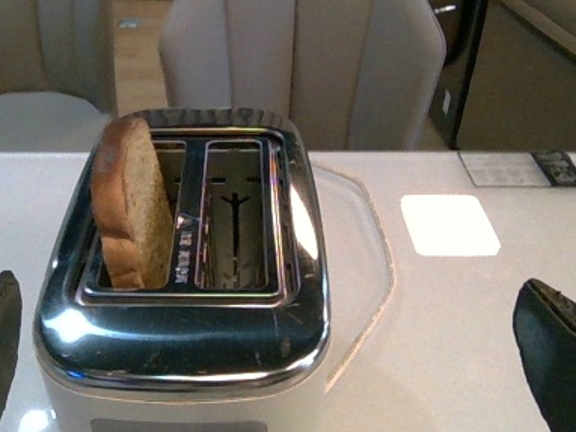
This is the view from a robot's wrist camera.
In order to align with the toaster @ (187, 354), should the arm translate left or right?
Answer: Left.
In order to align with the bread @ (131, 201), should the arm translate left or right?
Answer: Left.
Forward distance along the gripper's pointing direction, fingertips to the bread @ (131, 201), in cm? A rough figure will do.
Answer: 20 centimeters.
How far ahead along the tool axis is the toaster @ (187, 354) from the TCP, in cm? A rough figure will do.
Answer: 12 centimeters.
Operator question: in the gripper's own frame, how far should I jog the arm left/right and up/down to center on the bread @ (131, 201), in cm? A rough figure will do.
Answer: Left 6 centimeters, down 11 centimeters.
